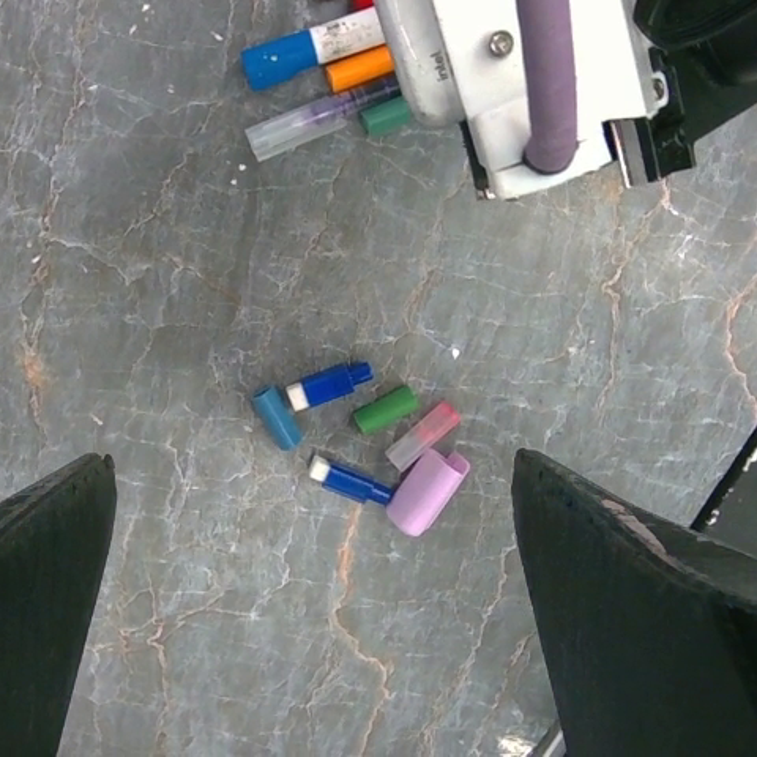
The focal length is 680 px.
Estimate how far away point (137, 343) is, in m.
0.319
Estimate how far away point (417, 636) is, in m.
0.361
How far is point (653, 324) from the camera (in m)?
0.335
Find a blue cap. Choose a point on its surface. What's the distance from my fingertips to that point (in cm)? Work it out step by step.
Where the fingertips would meet: pixel (310, 465), depth ~ 14.9 cm
Blue cap: pixel (283, 55), depth ~ 28.4 cm
Forward = object depth - fingertip depth = 28.4 - 14.9 = 13.5 cm
Right of the fingertips ~ -1.3 cm
Down from the fingertips ~ -15.4 cm
Straight-line distance = sqrt(forward**2 + right**2 + down**2) = sqrt(13.5**2 + (-1.3)**2 + (-15.4)**2) = 20.5 cm
